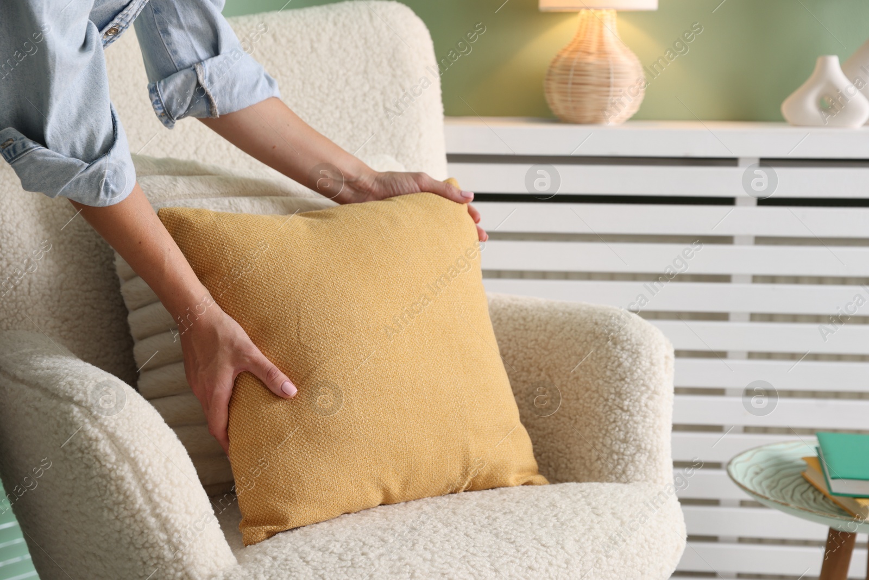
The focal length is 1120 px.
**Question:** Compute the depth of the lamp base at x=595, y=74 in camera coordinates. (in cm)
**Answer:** 215.5 centimeters

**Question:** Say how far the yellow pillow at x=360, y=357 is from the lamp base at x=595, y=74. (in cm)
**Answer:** 100.7 centimeters

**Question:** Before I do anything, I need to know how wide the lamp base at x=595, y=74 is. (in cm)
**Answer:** 19.3 centimeters

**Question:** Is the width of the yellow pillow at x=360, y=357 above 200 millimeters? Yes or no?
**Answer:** yes

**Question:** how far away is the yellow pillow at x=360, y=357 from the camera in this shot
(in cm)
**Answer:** 137.9 centimeters

